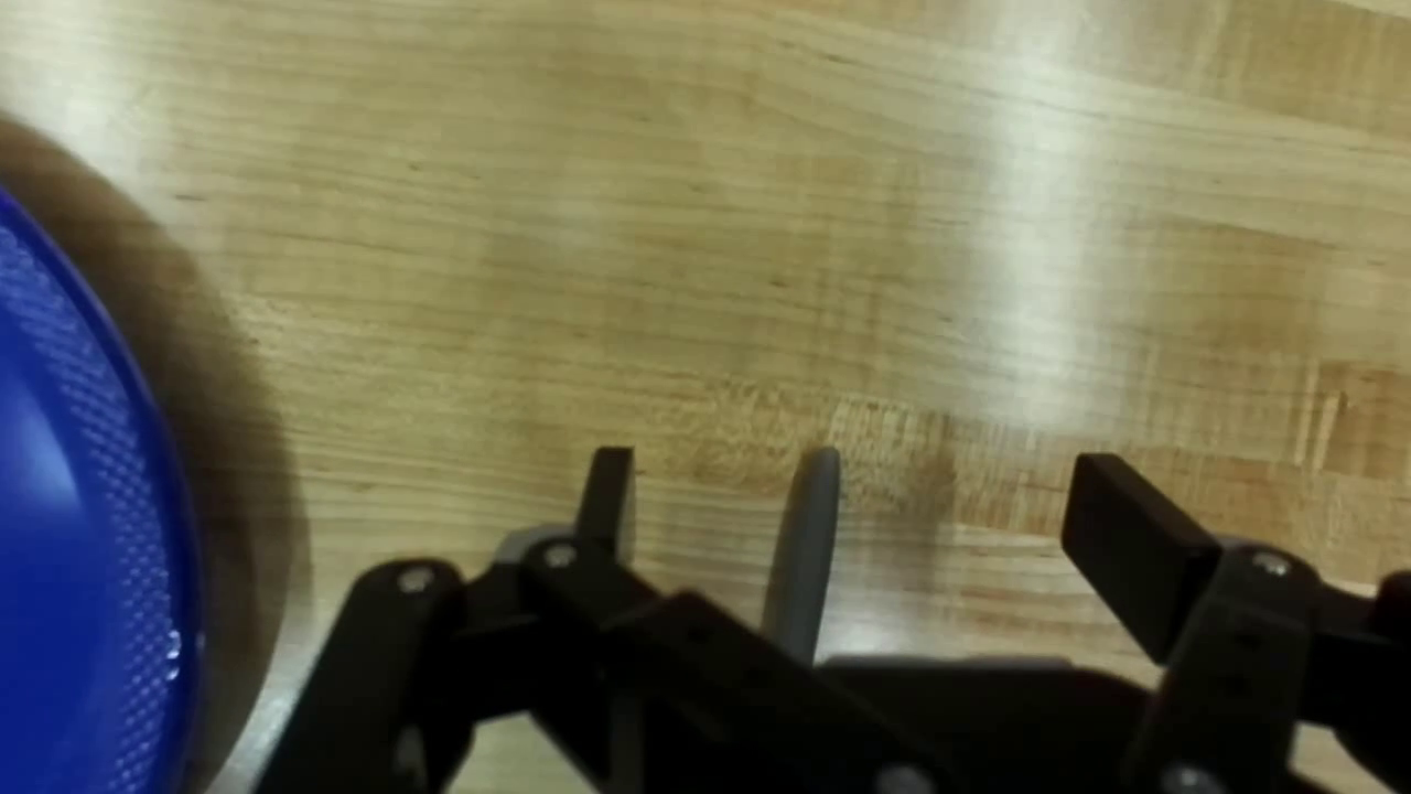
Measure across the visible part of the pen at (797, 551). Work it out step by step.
Actual size ≈ 1.3 cm
Endpoints: (775, 548), (833, 558)
Size in pixels = √((833 - 775)² + (558 - 548)²) = 59 px
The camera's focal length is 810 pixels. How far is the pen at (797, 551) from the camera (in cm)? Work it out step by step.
Distance = focal length × actual size / size in pixels = 810 × 1.3 / 59 = 17.8 cm
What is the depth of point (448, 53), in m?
0.169
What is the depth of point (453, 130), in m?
0.171
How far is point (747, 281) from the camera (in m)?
0.180
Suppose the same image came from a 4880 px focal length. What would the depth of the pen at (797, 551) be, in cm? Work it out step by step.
Distance = focal length × actual size / size in pixels = 4880 × 1.3 / 59 = 107.5 cm
